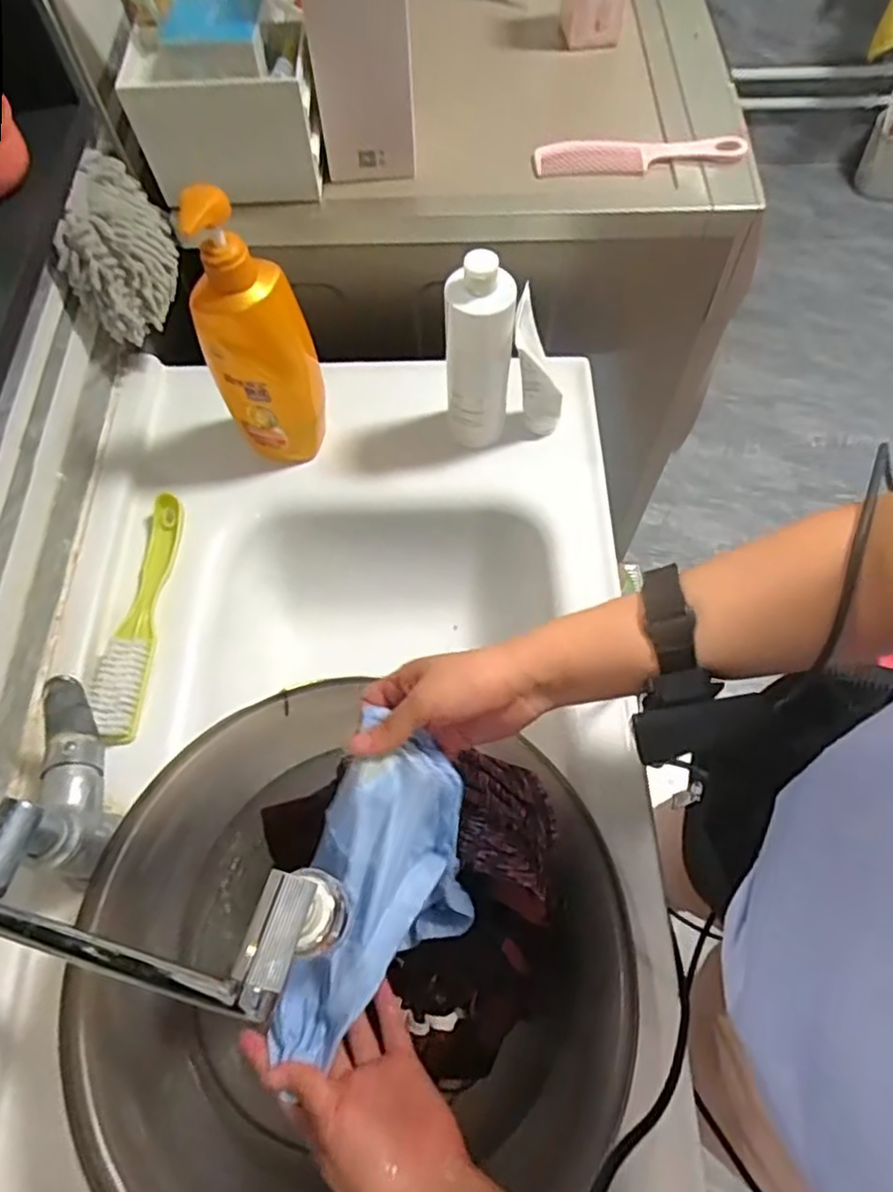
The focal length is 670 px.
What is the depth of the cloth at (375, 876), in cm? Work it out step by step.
Edge pixels: (412, 739), (327, 1069)
Physical span across the view ~ 23.6 cm
Span in the image = sqrt((412 - 327)**2 + (1069 - 739)**2) = 341 px
Distance from the camera = focal length * physical span / span in the image = 670 * 23.6 / 341 = 46.4 cm
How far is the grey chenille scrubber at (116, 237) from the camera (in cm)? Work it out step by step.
Edge pixels: (86, 149), (140, 348)
Physical span across the view ~ 19.6 cm
Span in the image = sqrt((140 - 86)**2 + (348 - 149)**2) = 206 px
Distance from the camera = focal length * physical span / span in the image = 670 * 19.6 / 206 = 63.7 cm
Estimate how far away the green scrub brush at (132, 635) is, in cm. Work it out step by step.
Edge pixels: (163, 494), (106, 746)
Physical span across the view ~ 23.5 cm
Span in the image = sqrt((163 - 106)**2 + (746 - 494)**2) = 258 px
Distance from the camera = focal length * physical span / span in the image = 670 * 23.5 / 258 = 61.0 cm
